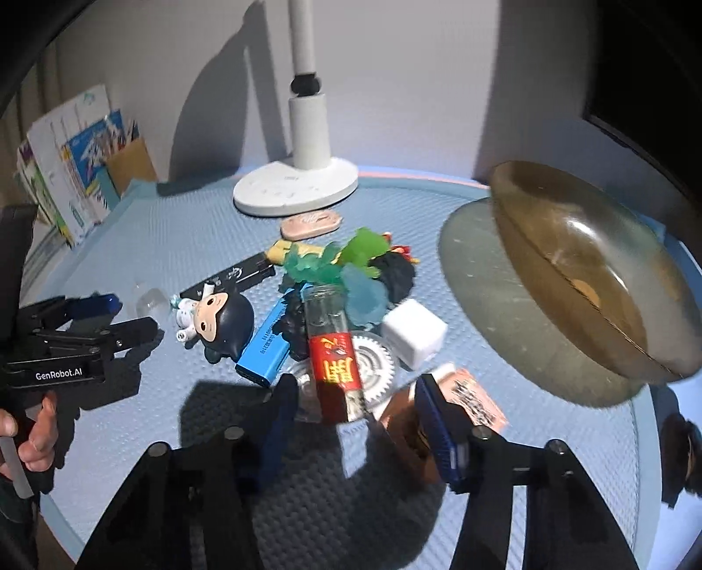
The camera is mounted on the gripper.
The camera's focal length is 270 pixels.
The camera is separated from the white cube @ x=415, y=333 by 14.4 cm.
From the lens, the red label @ x=335, y=355 is about 13.4 cm away.
In this photo, of the white gear @ x=373, y=364 and the copper-coloured box @ x=474, y=394, the more distant one is the white gear.
The Euclidean distance from the white gear @ x=373, y=364 to the copper-coloured box @ x=474, y=394 measures 5.8 cm.
The segment joining the blue bar @ x=265, y=346 and the white cube @ x=415, y=333 has a length of 8.9 cm.
